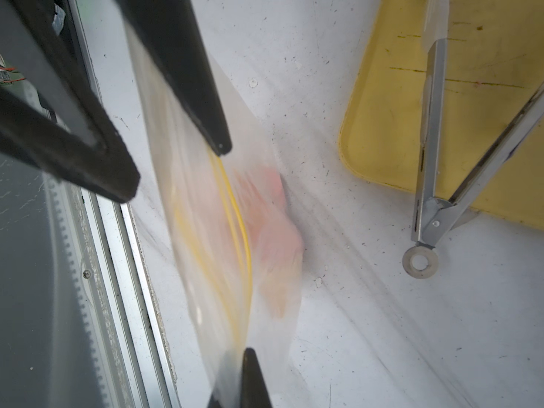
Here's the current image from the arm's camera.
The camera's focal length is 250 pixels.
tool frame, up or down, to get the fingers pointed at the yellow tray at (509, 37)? up
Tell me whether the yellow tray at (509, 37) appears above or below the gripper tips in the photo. above
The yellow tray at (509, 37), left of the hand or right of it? right
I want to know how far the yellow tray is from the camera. 20.5 centimeters
